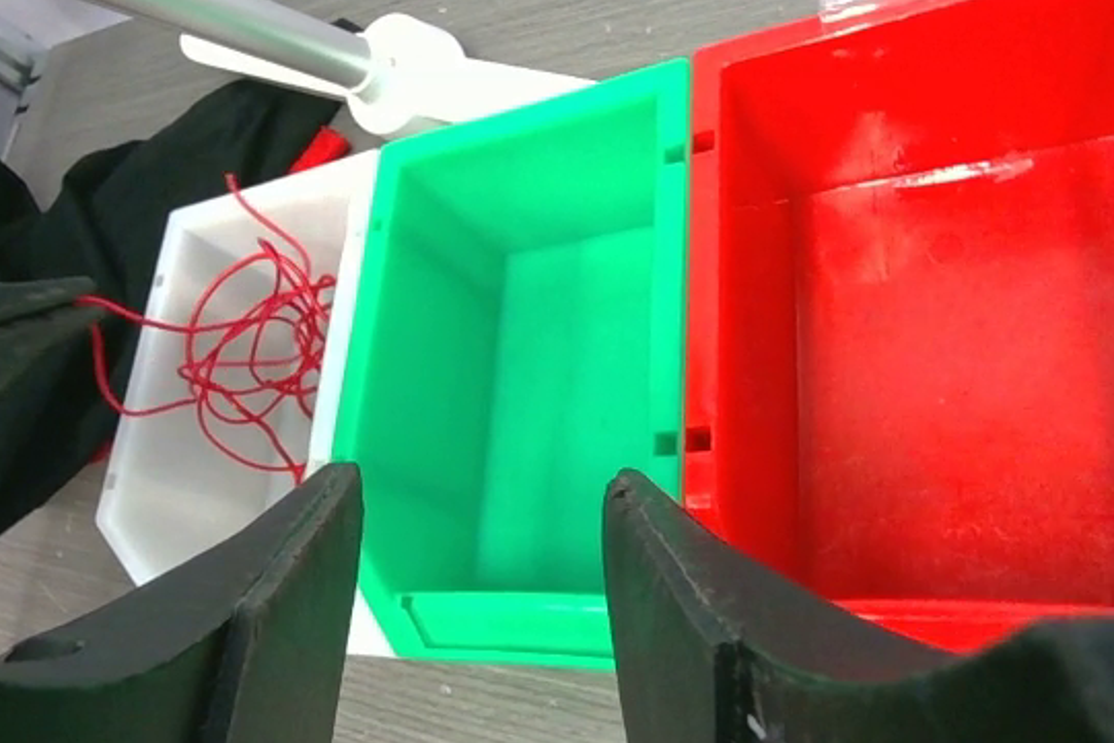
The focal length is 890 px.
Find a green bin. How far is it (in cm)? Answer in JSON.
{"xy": [519, 317], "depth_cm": 36.8}
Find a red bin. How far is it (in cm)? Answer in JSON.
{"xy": [997, 449], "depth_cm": 26.0}
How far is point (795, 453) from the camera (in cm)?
28.9
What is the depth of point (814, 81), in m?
0.26
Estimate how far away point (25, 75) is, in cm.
75.6
